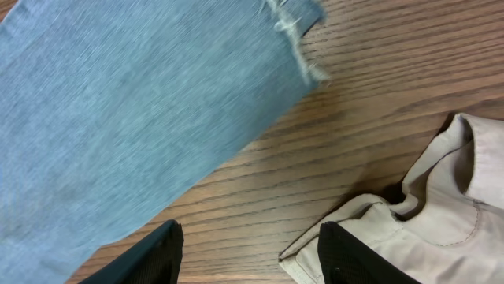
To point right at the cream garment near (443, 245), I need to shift 11.0cm to the right and 4.2cm down.
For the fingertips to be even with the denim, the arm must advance 11.3cm.
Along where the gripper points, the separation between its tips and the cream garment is 3.5cm.
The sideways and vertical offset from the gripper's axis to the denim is 7.3cm to the left and 3.2cm up.
